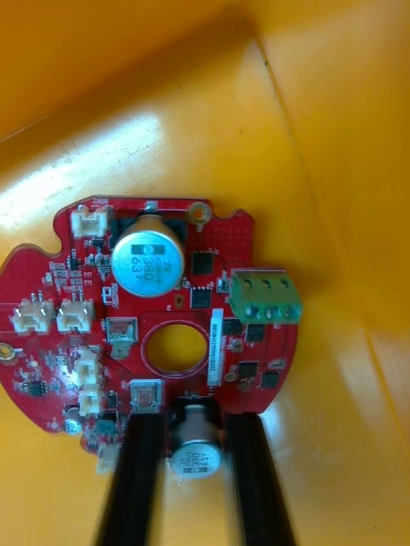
The red circuit board near (x=243, y=242) has a depth from the camera of 9.8 cm.
The direct distance between the red circuit board near (x=243, y=242) and the surface at (x=192, y=51) works out to 5.3 cm.
Looking through the camera, the surface at (x=342, y=248) is about 9.8 cm away.
